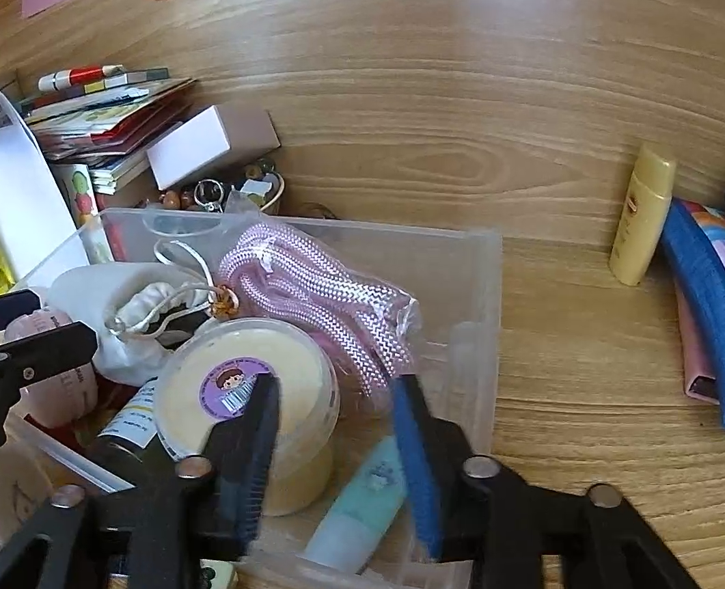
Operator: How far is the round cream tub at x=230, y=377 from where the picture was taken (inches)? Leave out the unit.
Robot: 5.9
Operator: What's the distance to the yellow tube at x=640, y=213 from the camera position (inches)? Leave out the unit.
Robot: 9.5
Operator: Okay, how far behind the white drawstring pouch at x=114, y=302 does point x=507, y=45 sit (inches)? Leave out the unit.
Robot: 2.6
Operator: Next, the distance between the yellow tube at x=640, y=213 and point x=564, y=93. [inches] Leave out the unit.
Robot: 3.9
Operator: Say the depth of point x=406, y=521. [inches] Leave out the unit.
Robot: 6.4
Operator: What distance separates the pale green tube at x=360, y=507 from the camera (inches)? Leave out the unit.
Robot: 6.0
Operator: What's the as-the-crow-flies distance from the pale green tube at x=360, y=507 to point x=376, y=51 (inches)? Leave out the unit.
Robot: 10.9
